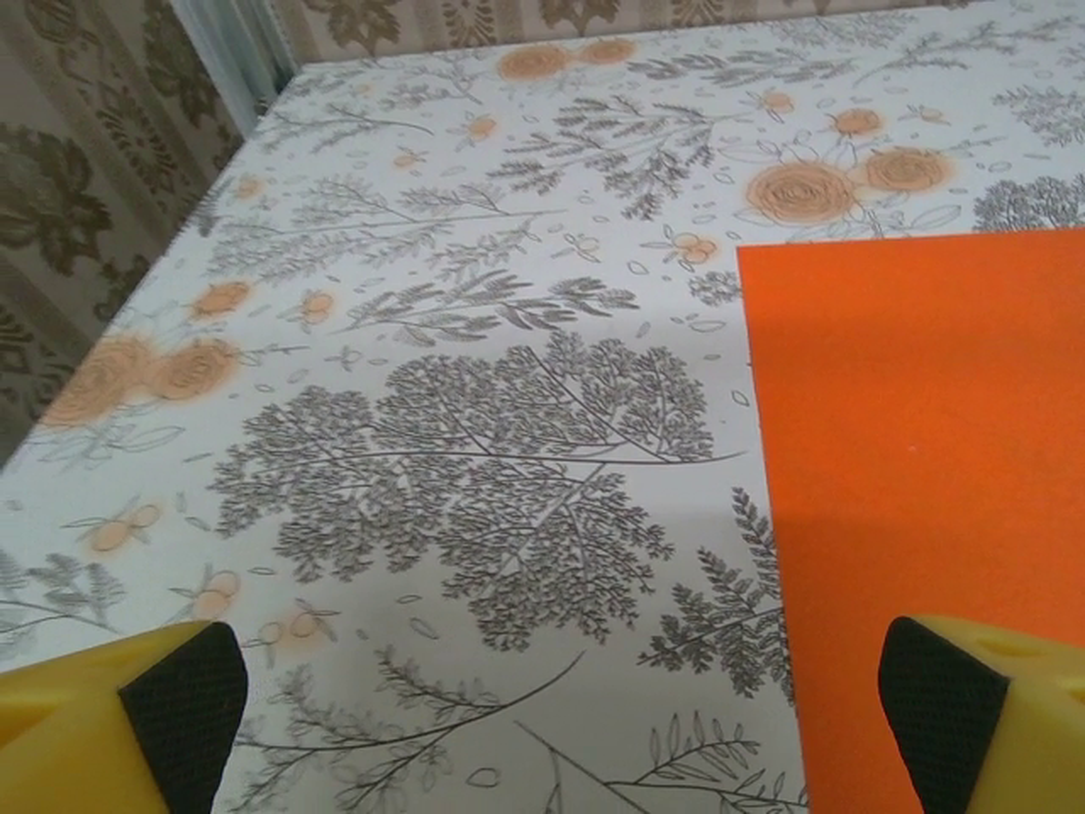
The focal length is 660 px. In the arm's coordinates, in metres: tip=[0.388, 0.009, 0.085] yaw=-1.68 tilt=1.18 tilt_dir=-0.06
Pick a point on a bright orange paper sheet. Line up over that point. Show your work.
Bright orange paper sheet: at (921, 363)
Spot straight below the gripper: (601, 768)
Gap right in the image ≈ 0.105 m
Gap up in the image ≈ 0.106 m
Image right, in the arm's axes = (cos(yaw), sin(yaw)) = (cos(-1.68), sin(-1.68)) = (-0.109, -0.994)
Image up, in the arm's axes = (-sin(yaw), cos(yaw)) = (0.994, -0.109)
Move = gap right × image right + gap up × image up = 0.105 × (-0.109, -0.994) + 0.106 × (0.994, -0.109) = (0.094, -0.116) m
Target = tip + move = (0.388, 0.009) + (0.094, -0.116) = (0.482, -0.107) m
Distance to move = √(0.094² + (-0.116)²) = 0.149 m
Lined up to begin with (within 0.02 m)? 0.149 ≥ 0.02, so no
